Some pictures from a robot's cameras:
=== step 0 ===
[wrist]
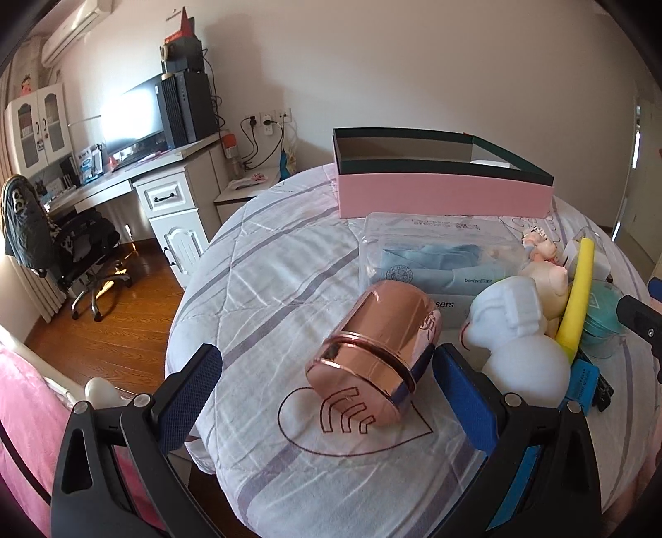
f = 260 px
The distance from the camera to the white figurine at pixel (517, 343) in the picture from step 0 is 3.1 in.
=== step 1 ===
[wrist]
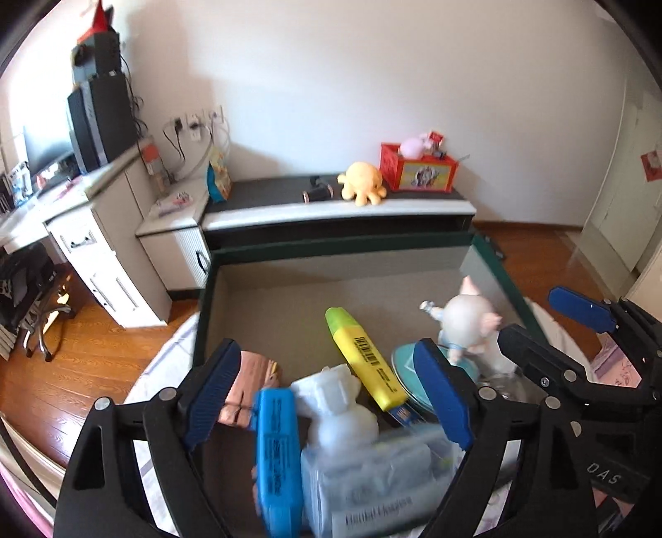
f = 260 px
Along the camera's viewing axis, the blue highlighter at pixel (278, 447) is 4.7 in out.
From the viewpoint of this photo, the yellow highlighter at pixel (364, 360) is 6.8 in away.
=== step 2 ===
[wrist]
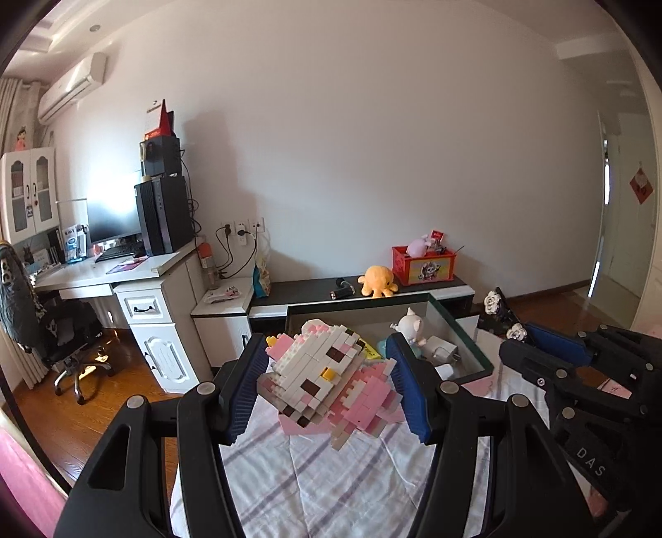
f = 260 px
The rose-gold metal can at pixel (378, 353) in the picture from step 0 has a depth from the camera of 3.5 in.
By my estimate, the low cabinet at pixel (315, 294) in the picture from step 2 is 51.8 in from the camera.
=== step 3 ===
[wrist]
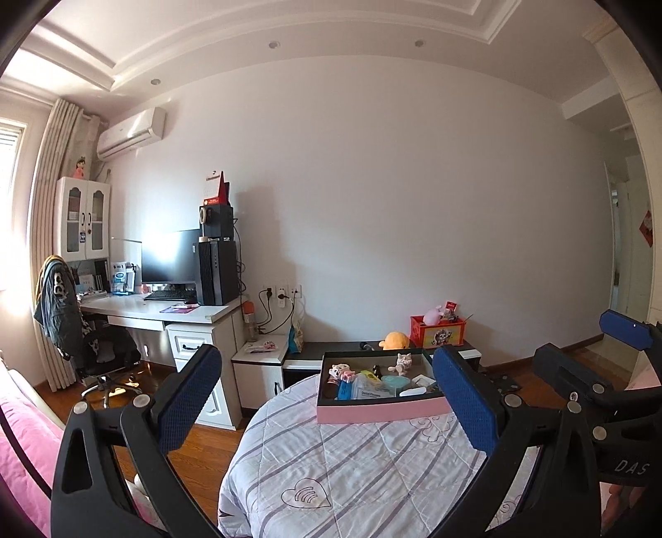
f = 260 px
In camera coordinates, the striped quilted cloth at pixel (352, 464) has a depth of 12.7 in.
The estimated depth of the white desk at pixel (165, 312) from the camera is 46.3 in.
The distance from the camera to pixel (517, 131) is 58.3 in.
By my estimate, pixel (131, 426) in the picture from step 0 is 1.8 in from the camera.
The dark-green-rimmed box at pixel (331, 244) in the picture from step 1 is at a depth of 9.2 in.
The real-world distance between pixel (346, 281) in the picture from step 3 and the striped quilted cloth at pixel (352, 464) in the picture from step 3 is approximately 53.2 in.
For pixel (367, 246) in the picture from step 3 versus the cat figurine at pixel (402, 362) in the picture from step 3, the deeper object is pixel (367, 246) in the picture from step 3.
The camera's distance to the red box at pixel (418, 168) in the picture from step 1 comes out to 39.5 in.
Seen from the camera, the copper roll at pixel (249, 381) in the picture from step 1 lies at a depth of 5.8 in.
